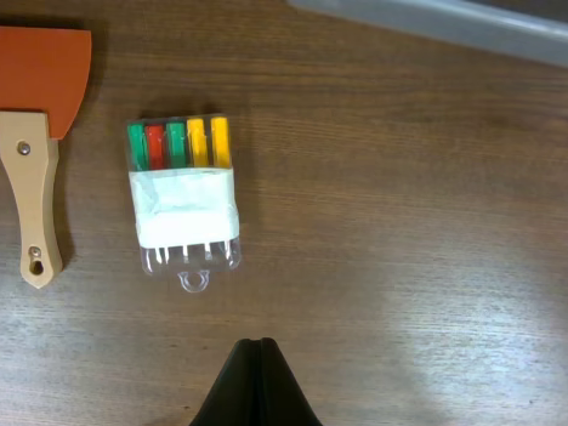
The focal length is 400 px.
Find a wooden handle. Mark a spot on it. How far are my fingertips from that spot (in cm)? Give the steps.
Where the fingertips would meet: pixel (255, 359), depth ≈ 9.5 cm
Wooden handle: pixel (28, 147), depth ≈ 26.9 cm
Ahead = object depth - fingertip depth = 26.9 - 9.5 = 17.4 cm
Right of the fingertips ≈ -15.8 cm
Down from the fingertips ≈ -8.3 cm
Straight-line distance = √(ahead² + right² + down²) = √(17.4² + (-15.8)² + (-8.3)²) = 24.9 cm
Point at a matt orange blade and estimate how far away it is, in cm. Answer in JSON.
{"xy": [17, 67], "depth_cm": 25.6}
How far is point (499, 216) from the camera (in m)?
0.300
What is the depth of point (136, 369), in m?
0.332
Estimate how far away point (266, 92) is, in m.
0.275
